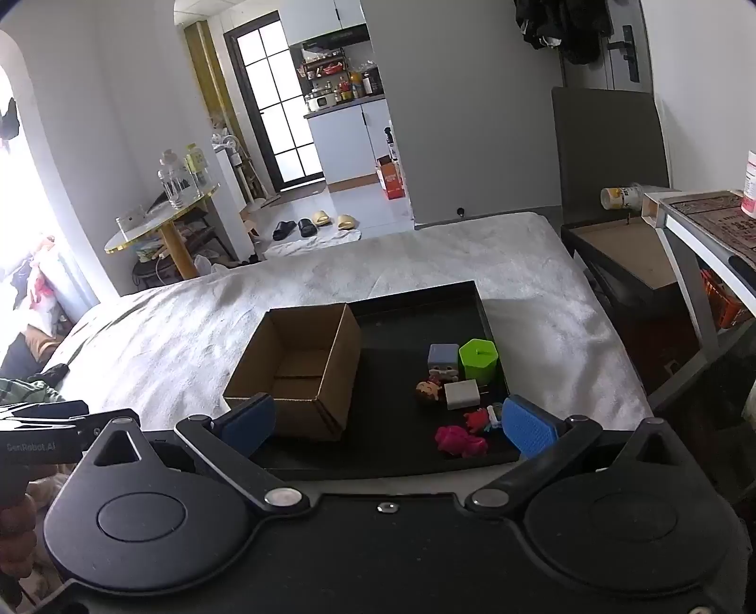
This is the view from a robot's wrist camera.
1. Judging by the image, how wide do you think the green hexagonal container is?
52 mm
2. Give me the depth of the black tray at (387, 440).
472 mm
